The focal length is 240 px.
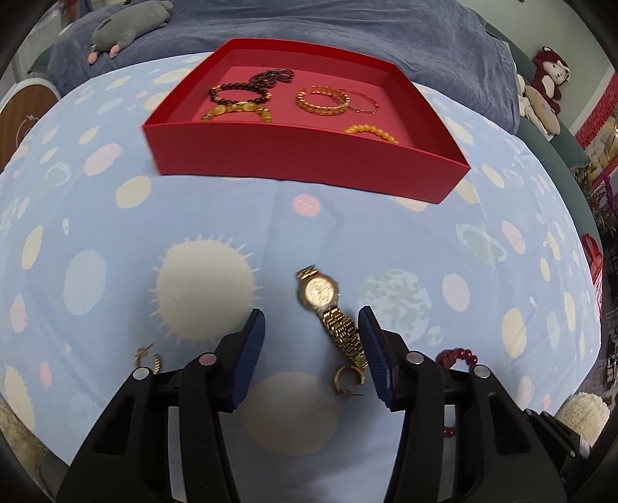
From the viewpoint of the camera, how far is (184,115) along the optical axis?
0.17 metres

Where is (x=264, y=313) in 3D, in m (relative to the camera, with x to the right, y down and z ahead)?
(-0.024, 0.034, 0.126)

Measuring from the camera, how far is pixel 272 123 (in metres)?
0.12

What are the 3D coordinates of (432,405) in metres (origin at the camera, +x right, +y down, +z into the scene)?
(0.036, 0.045, 0.052)

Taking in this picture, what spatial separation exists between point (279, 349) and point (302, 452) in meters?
0.06

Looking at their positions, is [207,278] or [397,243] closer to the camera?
[207,278]

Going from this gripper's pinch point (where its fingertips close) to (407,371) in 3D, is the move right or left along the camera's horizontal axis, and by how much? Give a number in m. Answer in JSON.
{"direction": "right", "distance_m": 0.035}

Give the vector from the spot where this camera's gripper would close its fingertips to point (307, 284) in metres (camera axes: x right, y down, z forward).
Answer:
(-0.001, -0.017, 0.002)

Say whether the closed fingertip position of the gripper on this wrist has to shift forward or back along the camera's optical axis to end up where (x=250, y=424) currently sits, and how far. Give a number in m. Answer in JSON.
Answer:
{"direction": "back", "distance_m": 0.034}

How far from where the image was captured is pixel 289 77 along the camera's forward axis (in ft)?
0.81

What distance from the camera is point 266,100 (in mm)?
214

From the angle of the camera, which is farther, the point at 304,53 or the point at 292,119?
the point at 304,53

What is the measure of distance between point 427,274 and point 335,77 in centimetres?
29.9

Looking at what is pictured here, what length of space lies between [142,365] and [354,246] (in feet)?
0.49

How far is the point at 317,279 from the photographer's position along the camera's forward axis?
13.5cm

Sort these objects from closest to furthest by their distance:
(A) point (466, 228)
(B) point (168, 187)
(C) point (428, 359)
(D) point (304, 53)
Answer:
(C) point (428, 359) < (B) point (168, 187) < (A) point (466, 228) < (D) point (304, 53)

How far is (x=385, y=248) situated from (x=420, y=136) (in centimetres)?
14.8

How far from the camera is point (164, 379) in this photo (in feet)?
0.22

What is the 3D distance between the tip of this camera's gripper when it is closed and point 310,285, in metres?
0.02

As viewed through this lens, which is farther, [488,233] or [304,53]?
[304,53]

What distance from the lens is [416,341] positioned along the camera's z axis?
0.13 meters

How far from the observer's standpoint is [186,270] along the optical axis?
12.8 cm

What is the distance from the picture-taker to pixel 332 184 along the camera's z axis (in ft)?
0.57

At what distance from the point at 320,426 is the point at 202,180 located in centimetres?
17.8

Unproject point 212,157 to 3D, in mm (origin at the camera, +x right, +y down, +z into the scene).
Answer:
(-66, -64, 144)

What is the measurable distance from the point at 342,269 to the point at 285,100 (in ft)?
0.66

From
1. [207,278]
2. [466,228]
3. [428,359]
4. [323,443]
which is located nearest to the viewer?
[428,359]
